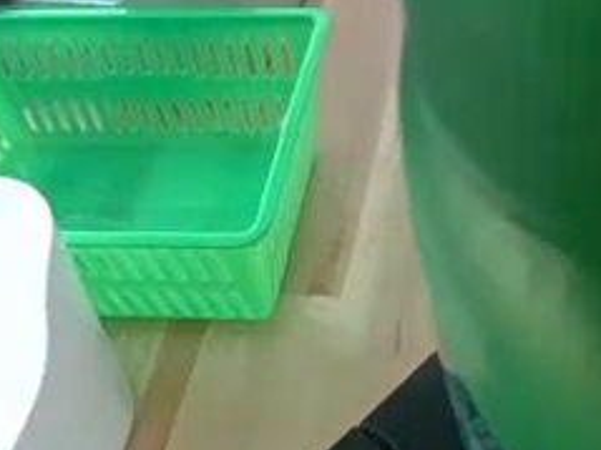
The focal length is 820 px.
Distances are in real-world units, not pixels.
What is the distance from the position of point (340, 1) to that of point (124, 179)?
144 millimetres

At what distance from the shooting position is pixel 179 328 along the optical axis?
0.298 metres

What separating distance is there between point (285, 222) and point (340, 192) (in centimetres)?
5.0

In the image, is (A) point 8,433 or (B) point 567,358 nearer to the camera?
(B) point 567,358

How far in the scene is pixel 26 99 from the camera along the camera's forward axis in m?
0.371

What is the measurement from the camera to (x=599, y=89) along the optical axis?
4.0cm

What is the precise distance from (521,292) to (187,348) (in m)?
0.246

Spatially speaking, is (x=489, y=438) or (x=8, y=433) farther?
(x=8, y=433)

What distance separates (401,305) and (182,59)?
0.138 m

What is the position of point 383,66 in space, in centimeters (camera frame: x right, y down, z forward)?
(3.9, -7.3, 37.7)

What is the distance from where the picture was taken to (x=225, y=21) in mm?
329

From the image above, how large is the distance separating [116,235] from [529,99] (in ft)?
0.707

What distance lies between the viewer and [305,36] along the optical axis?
31.7 cm

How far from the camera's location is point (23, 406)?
0.216 metres

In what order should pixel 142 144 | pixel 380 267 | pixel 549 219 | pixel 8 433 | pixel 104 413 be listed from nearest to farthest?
pixel 549 219 → pixel 8 433 → pixel 104 413 → pixel 380 267 → pixel 142 144

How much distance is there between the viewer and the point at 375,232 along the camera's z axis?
0.310m

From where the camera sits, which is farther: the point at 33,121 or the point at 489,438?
the point at 33,121

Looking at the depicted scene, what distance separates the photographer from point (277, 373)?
278 millimetres

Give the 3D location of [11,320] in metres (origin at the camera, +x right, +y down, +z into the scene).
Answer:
(-0.080, 0.028, 0.262)

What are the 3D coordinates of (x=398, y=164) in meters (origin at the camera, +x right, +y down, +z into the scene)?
(0.040, -0.024, 0.331)

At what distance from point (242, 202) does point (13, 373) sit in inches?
4.91

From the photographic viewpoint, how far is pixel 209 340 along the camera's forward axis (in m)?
0.292

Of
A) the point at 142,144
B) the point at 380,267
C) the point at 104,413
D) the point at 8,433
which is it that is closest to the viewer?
the point at 8,433
